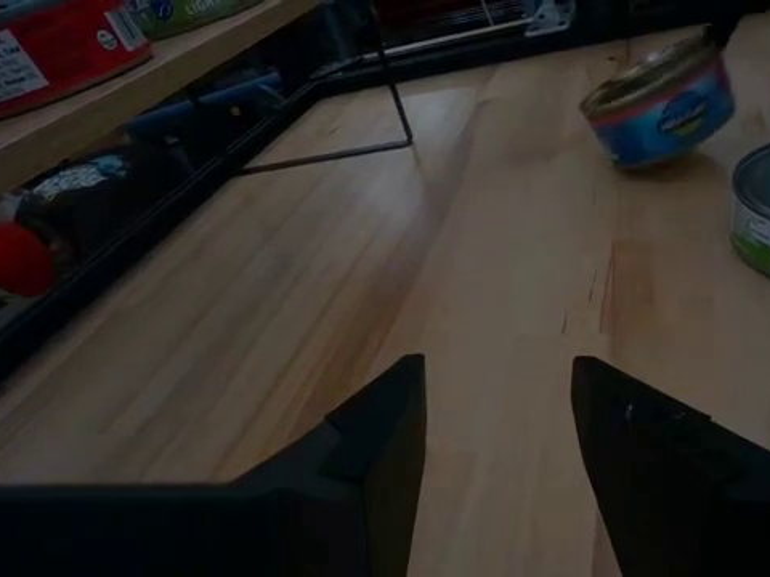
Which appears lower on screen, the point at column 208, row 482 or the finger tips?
In the photo, the point at column 208, row 482 appears lower than the finger tips.

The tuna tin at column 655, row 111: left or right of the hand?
right

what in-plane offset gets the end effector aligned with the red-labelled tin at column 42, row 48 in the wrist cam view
Slide 17.7 centimetres to the left and 7.7 centimetres up.

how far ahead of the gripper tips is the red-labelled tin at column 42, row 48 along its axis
12.8 centimetres from the fingertips.

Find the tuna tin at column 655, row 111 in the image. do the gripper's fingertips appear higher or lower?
In the image, the gripper's fingertips appear lower than the tuna tin at column 655, row 111.

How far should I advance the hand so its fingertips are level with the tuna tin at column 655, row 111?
21.5 centimetres ahead.

